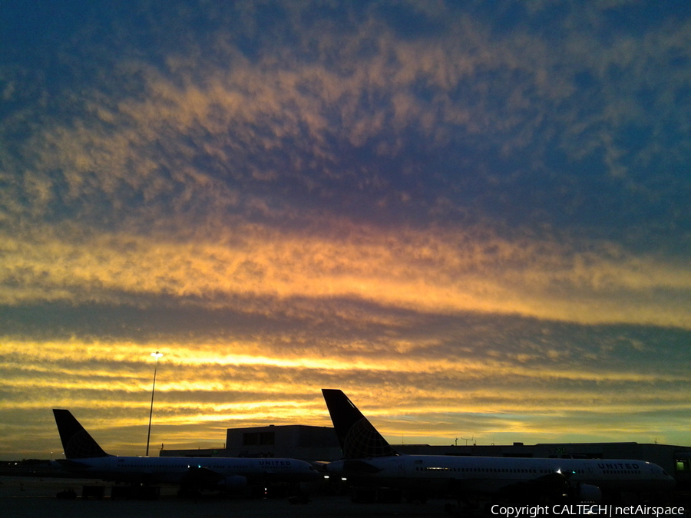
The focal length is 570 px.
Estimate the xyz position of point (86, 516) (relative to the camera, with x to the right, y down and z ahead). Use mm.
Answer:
(-16889, 16814, 37031)

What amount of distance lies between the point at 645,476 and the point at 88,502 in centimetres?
5275

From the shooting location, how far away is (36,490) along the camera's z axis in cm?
7619

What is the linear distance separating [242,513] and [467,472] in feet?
62.6

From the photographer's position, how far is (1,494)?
63750 mm

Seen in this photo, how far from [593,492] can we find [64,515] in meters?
41.2

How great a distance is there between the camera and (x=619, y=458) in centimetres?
7900

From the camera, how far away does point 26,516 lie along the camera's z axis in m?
36.6

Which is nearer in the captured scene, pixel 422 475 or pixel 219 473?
pixel 422 475

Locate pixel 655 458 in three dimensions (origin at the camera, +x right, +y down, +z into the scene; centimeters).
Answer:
(4342, 2798, 7962)

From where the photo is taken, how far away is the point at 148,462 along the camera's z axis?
205 feet

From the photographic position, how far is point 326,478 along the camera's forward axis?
242ft

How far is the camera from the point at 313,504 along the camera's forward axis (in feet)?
175

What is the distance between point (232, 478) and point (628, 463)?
4078cm

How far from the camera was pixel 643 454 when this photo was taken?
7875 centimetres

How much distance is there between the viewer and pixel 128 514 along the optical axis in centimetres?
3878

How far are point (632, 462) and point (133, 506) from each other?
4658 centimetres

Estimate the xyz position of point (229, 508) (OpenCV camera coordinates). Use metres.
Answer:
(-9.67, 20.74, 47.22)

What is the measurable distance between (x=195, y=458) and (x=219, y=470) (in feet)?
15.0

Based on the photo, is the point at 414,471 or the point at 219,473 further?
the point at 219,473
